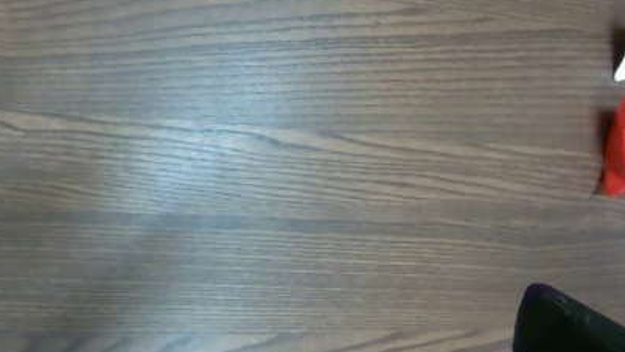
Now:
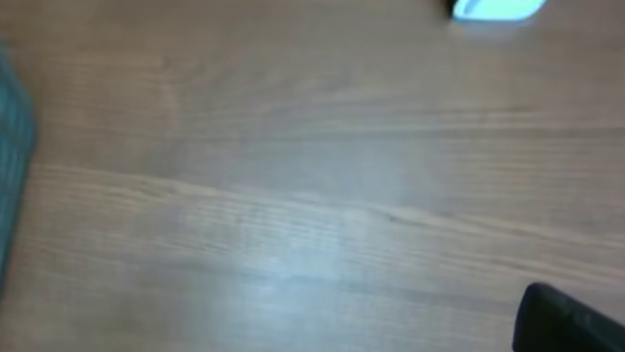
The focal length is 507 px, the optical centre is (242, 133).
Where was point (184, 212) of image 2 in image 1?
[26, 151]
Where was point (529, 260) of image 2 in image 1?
[413, 178]
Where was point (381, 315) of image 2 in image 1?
[261, 248]
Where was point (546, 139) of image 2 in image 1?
[439, 45]
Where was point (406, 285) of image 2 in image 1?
[288, 214]
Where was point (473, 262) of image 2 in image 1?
[357, 184]
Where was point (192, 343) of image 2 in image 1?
[48, 301]
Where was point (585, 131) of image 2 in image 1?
[477, 36]
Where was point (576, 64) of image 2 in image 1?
out of view
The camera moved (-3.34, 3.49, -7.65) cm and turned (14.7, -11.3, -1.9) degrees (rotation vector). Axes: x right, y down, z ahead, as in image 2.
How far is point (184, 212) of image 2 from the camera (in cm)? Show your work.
Same point in image 1: (26, 151)
Lens distortion: small
Without the rotation = (26, 151) rotated by (-14.7, 11.3, 1.9) degrees = (128, 275)
Disparity in y = 275 - 212 = 63 px
Pixels from centre = 275 - 133 = 142 px
Depth = (focal length * move down - pixels from centre * move ahead) / disparity = (507 * 3.49 - 142 * (-7.65)) / 63 = (1769.43 - (-1086.3)) / 63 = 2855.73 / 63 = 45.3 cm
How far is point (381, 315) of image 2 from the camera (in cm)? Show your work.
Same point in image 1: (261, 248)
Lens distortion: small
Without the rotation = (261, 248) rotated by (-14.7, 11.3, 1.9) degrees = (364, 405)
Disparity in y = 405 - 315 = 90 px
Pixels from centre = 405 - 133 = 272 px
Depth = (focal length * move down - pixels from centre * move ahead) / disparity = (507 * 3.49 - 272 * (-7.65)) / 90 = (1769.43 - (-2080.8)) / 90 = 3850.23 / 90 = 42.8 cm
